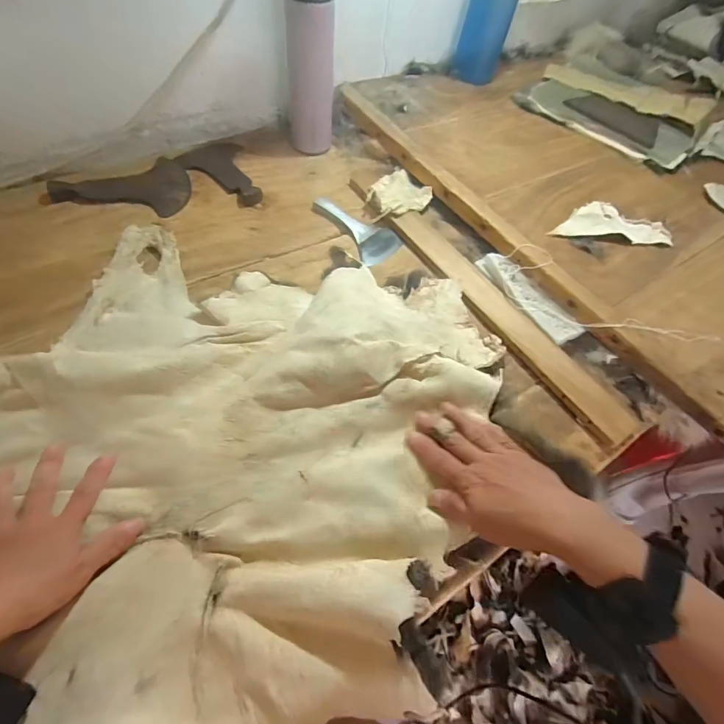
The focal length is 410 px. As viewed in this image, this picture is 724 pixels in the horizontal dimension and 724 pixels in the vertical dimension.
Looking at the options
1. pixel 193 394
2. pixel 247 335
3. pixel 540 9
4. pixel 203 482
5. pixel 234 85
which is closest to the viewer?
pixel 203 482

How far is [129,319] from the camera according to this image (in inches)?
17.39

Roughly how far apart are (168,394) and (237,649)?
223mm

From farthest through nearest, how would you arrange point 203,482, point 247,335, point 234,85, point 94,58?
1. point 234,85
2. point 94,58
3. point 247,335
4. point 203,482

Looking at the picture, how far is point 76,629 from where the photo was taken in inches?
11.33

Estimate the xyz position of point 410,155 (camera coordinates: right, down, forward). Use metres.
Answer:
(0.073, -0.309, 0.618)

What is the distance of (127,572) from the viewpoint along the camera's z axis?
1.030 ft

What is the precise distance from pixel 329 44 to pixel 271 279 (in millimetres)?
346

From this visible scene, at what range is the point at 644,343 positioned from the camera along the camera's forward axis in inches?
17.98

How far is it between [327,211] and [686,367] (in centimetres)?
47.4

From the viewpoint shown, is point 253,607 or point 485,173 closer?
point 253,607

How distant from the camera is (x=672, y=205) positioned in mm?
623

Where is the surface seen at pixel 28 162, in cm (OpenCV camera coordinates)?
(-45.8, -27.4, 56.6)

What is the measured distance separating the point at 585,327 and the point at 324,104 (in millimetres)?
491

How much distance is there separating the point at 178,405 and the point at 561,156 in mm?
691

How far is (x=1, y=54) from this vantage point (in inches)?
18.37

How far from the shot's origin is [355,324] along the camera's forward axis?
42.2 cm

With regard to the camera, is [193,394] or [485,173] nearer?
[193,394]

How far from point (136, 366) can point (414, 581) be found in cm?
30.9

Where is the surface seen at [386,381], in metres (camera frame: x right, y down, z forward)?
(0.024, 0.019, 0.409)

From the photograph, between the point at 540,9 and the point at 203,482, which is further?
the point at 540,9

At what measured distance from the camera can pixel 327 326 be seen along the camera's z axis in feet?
1.362

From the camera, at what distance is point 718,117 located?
31.73 inches
